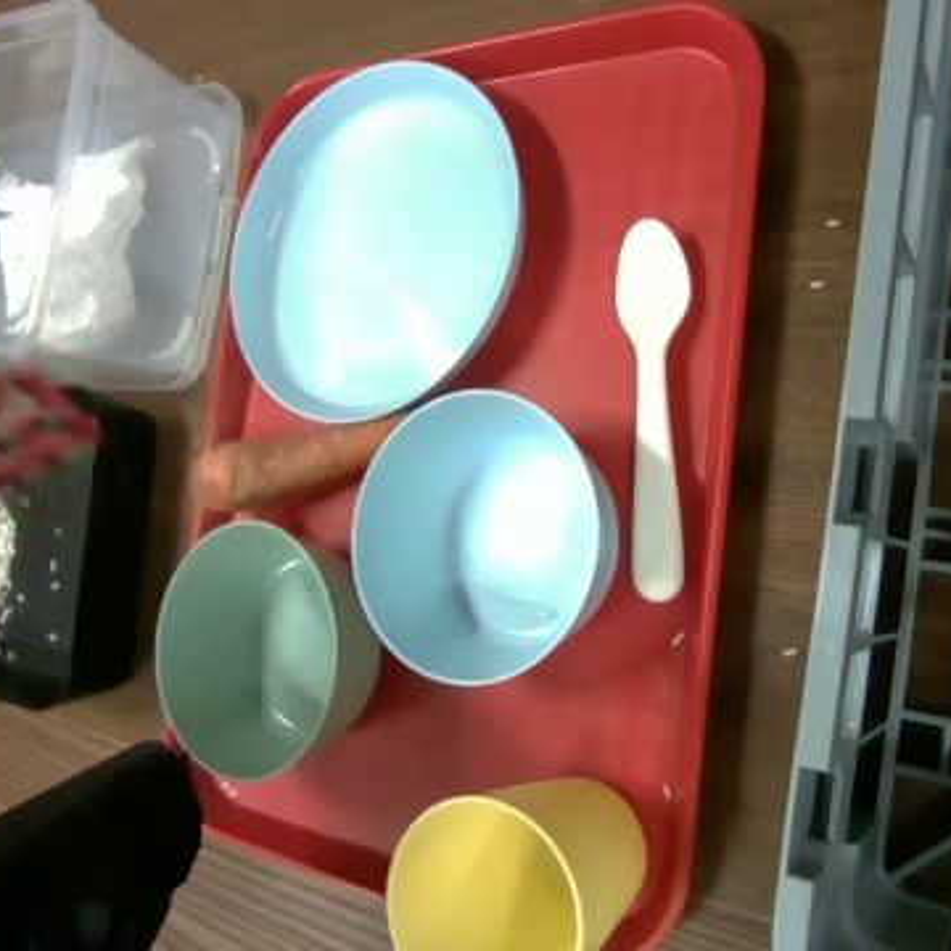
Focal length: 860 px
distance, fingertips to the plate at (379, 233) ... 39.9 centimeters.
